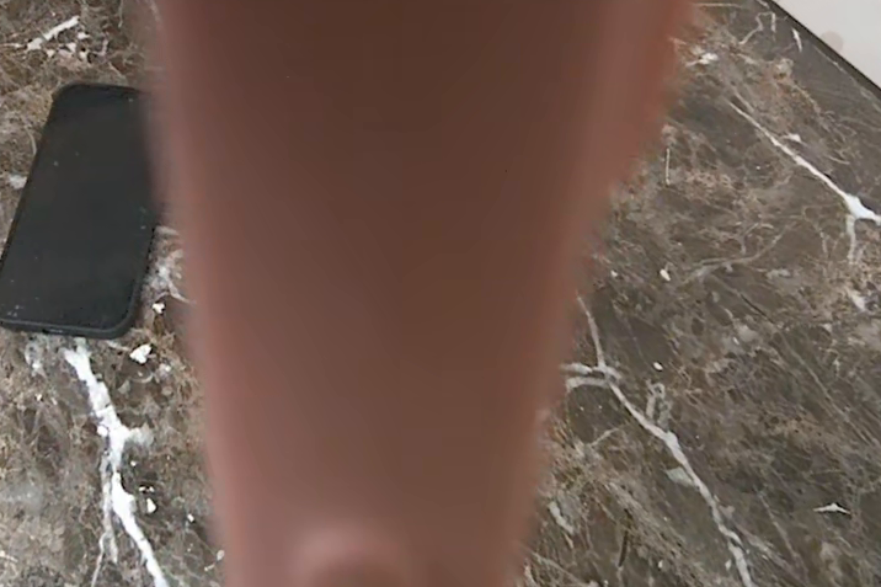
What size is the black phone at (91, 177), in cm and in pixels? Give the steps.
Physical size ≈ 14.8 cm
Endpoints: (56, 333), (113, 84)
Apparent size = √((113 - 56)² + (333 - 84)²) = 255 px
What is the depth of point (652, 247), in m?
0.49
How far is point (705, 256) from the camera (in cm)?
49.3
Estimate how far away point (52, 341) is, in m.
0.42
